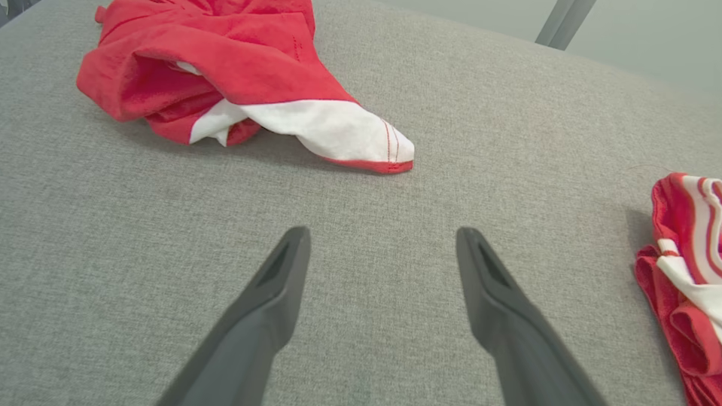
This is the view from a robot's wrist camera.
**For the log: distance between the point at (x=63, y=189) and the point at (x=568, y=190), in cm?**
Best guess: 32 centimeters.

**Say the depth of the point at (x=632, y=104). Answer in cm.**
Estimated at 37 centimeters.

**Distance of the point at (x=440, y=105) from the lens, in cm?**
Depth: 30 centimeters.

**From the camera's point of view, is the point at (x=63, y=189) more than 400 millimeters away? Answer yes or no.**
no

